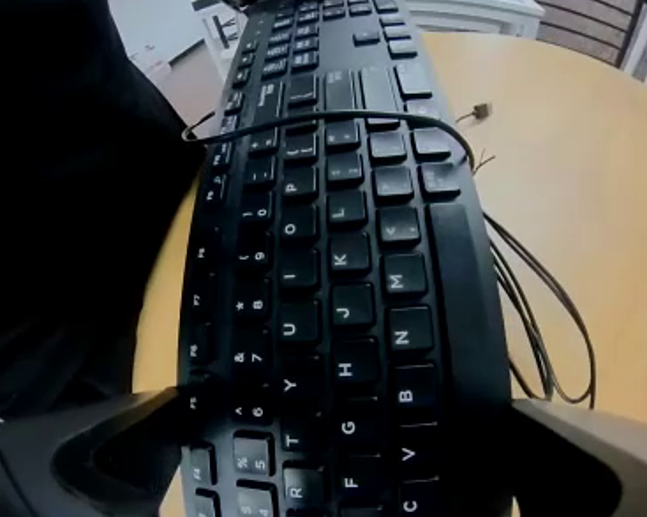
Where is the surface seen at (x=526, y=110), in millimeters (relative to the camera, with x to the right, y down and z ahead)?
(246, -189, 254)

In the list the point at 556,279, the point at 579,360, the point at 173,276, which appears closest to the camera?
the point at 579,360

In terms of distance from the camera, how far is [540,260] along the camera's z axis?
6.41 inches

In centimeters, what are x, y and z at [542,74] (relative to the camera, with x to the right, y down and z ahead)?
(34.0, -30.2, 29.8)

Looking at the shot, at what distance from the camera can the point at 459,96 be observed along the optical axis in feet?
0.940

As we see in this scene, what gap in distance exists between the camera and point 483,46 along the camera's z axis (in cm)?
37.3

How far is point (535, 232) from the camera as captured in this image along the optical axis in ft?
0.574

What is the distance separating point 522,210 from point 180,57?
13.761ft

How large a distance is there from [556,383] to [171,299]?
0.988ft

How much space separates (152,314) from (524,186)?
1.171 feet

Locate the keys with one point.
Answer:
(341, 295)

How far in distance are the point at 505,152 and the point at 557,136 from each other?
0.088 m

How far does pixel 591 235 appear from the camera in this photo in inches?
6.32

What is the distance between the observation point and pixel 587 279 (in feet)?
0.477

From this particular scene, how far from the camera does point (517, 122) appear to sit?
24.4cm

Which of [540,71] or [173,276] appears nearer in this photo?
[173,276]

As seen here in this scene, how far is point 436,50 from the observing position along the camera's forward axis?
1.239ft
